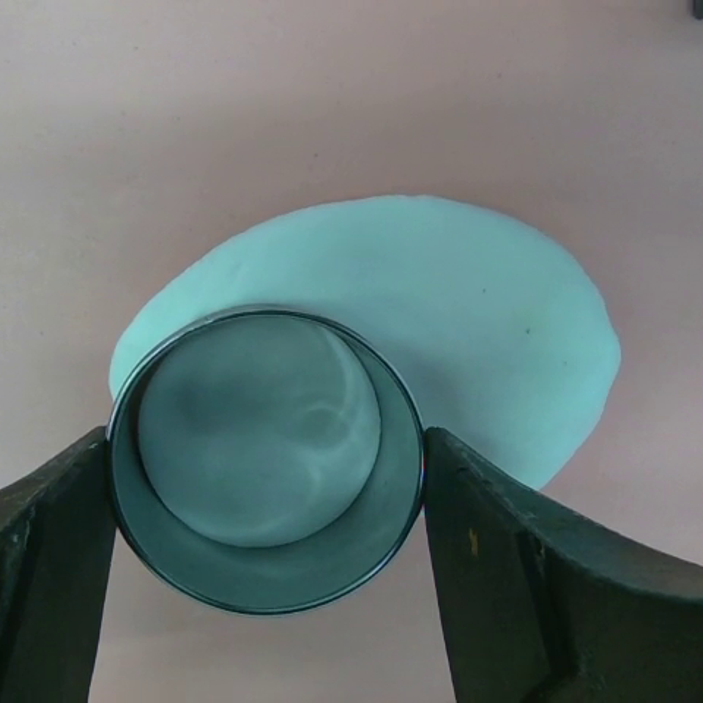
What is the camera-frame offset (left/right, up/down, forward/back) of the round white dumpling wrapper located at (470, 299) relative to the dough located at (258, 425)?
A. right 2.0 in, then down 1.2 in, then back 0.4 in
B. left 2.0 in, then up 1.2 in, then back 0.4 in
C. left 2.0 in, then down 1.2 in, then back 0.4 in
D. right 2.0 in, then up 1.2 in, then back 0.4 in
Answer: D.
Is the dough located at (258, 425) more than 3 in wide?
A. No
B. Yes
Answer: A.
